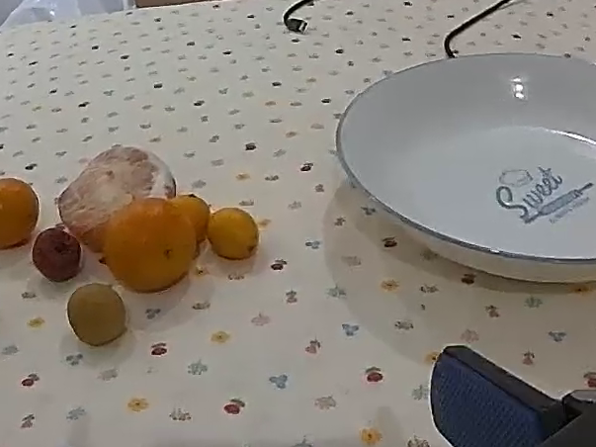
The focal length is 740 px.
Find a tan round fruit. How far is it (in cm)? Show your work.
Pixel: (97, 312)
Edges: (97, 284), (97, 345)
Span in pixels = 345 - 284 = 61 px
Actual span ≈ 2.6 cm
Depth = focal length × actual span / span in pixels = 740 × 2.6 / 61 = 31.5 cm
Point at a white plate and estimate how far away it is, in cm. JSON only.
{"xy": [536, 168], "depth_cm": 37.4}
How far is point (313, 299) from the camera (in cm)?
32.2
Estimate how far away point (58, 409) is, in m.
0.285
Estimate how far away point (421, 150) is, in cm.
39.6
